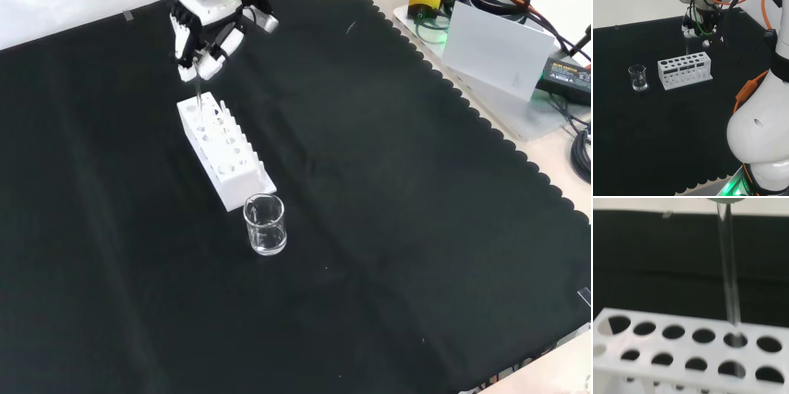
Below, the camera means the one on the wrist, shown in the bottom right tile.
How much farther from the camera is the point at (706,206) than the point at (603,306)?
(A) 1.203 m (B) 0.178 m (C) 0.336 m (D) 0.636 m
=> (C)
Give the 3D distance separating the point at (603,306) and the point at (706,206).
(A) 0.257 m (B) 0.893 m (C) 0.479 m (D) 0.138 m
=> (C)
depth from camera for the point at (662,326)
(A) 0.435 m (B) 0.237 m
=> (B)
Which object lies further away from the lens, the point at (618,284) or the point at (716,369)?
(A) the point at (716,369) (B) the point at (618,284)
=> (B)
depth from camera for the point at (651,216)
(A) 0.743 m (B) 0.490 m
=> (A)
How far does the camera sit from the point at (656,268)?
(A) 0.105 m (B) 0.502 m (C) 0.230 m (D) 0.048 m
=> (B)
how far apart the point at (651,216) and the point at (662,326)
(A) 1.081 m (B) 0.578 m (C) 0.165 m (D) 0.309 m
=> (B)
